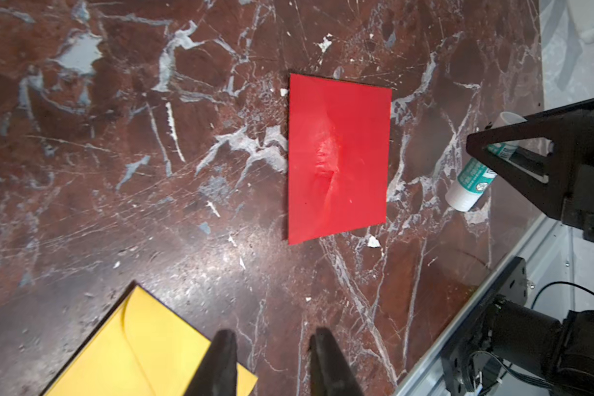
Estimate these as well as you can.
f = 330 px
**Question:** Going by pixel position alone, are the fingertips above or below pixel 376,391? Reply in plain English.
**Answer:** The fingertips appear above pixel 376,391 in the 2D image.

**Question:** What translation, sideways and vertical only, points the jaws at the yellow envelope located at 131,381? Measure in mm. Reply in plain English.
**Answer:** Translate 76 millimetres left and 91 millimetres down.

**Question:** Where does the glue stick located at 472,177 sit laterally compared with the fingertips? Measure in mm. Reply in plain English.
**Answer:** Probably 171 millimetres right.

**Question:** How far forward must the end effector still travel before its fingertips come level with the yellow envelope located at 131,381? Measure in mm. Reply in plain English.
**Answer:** 45 millimetres forward.

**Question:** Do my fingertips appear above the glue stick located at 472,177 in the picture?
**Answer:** No.

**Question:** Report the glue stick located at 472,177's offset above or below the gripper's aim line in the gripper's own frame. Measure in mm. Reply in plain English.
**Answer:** Move the gripper 54 millimetres down.

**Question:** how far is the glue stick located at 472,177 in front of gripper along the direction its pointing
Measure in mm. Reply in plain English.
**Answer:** 185 millimetres along the approach axis.

